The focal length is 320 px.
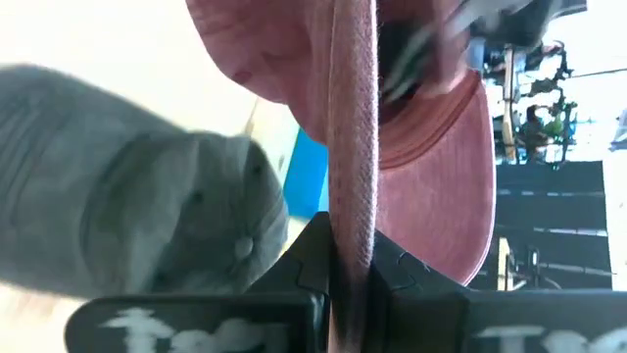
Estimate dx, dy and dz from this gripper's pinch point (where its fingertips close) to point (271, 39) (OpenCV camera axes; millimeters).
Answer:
(-26, -72, 16)

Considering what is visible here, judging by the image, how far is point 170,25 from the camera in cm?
29.7

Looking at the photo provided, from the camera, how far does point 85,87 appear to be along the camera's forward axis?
22.9 cm

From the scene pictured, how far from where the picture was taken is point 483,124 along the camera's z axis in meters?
0.18

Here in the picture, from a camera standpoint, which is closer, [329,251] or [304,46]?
[329,251]

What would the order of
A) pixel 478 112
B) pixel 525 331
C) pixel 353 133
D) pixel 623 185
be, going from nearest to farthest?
1. pixel 525 331
2. pixel 353 133
3. pixel 478 112
4. pixel 623 185

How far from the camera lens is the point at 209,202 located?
27.7 cm

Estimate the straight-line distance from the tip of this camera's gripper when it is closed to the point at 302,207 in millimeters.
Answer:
287

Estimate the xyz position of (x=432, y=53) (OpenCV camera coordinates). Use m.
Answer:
(0.059, -0.060, 0.154)

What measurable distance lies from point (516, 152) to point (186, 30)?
386.1cm

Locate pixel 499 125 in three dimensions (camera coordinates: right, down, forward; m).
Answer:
(1.933, -0.533, 3.257)

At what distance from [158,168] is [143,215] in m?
0.04

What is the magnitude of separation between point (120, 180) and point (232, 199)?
9.4cm

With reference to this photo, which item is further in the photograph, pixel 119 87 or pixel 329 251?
pixel 119 87

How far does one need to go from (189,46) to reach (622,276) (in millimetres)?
4399

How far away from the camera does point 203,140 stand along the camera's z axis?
261 mm

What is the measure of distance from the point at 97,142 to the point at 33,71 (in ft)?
0.19

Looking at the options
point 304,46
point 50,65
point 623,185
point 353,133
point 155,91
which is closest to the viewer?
point 353,133

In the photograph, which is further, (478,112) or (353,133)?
(478,112)

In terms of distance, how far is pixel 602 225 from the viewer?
332.6 cm

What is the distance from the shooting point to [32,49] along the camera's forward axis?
0.710 ft

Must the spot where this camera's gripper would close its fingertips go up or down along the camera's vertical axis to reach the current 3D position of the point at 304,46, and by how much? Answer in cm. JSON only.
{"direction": "up", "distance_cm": 6.7}

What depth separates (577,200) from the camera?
3.50 metres

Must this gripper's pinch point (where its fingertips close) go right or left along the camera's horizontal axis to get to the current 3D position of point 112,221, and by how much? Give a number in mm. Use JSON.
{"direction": "left", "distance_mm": 140}

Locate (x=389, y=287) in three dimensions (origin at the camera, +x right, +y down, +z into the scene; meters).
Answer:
(0.015, 0.021, 0.061)

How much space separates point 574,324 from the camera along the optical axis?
1.36 inches

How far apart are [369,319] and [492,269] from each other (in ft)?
10.75
